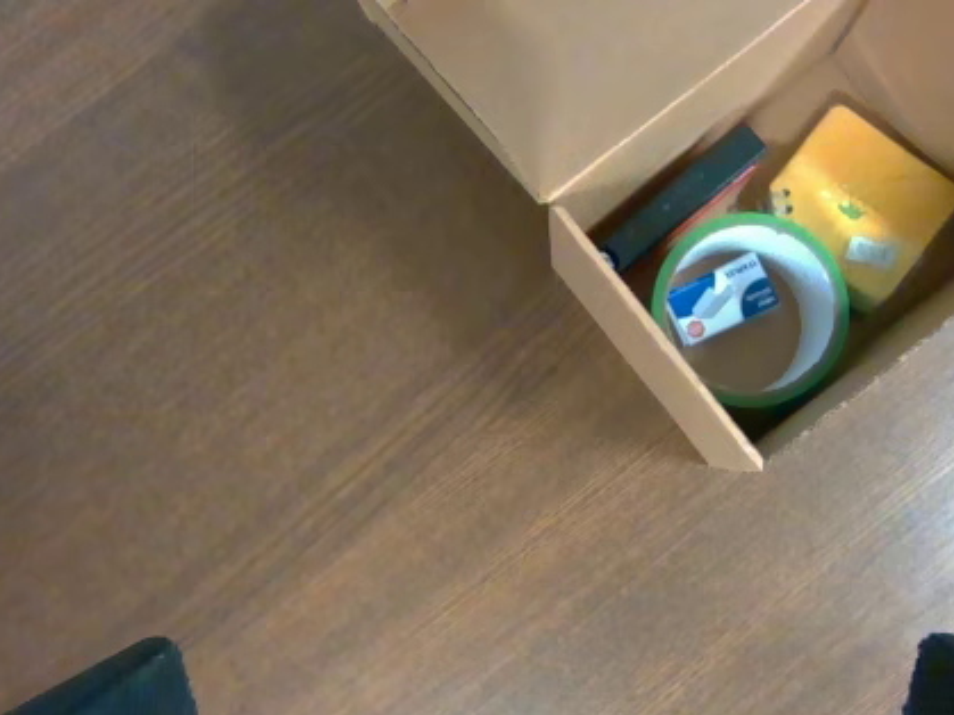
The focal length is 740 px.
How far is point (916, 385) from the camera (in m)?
0.384
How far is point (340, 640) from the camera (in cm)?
38.2
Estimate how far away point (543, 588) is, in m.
0.382
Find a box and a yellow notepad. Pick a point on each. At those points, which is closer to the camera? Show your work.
Box: at (595, 87), depth ≈ 29.7 cm
Yellow notepad: at (859, 192), depth ≈ 36.8 cm
Compare the depths: 29.7 < 36.8
Closer to the camera: box
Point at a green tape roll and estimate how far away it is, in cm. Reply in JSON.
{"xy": [798, 260], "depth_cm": 34.8}
